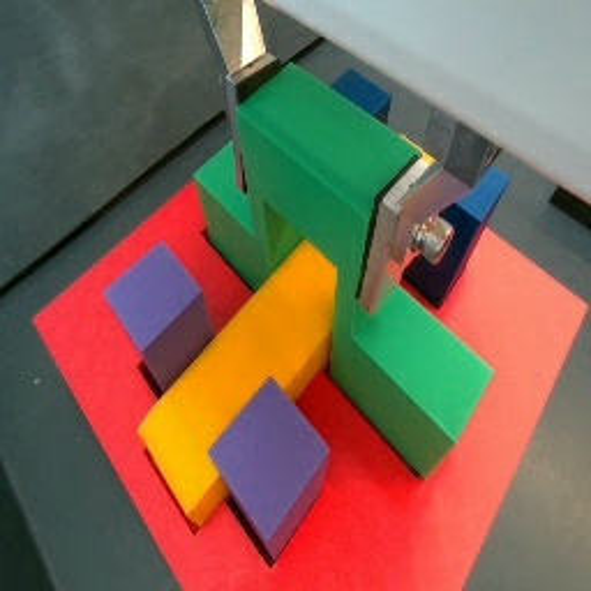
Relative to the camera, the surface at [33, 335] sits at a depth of 26.3 centimetres.
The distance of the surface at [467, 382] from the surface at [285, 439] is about 7.8 centimetres.
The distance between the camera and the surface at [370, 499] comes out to 16.7 centimetres.
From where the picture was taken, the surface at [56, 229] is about 29.0 centimetres away.
